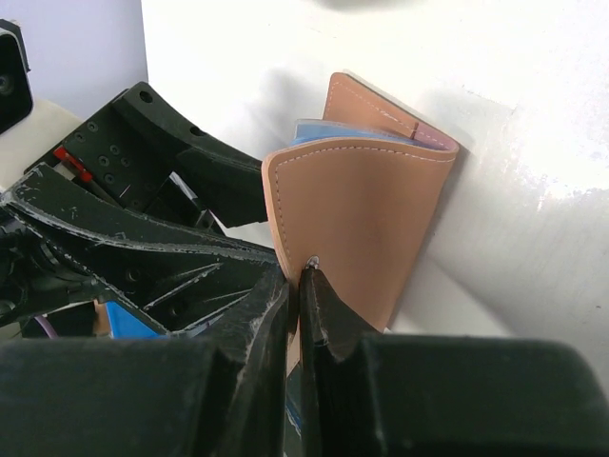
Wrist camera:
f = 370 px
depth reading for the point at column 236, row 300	17.5 centimeters
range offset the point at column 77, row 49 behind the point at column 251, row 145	25.0 centimeters
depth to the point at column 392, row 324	19.1 centimeters
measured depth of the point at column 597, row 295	10.8 centimeters
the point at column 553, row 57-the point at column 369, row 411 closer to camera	the point at column 369, row 411
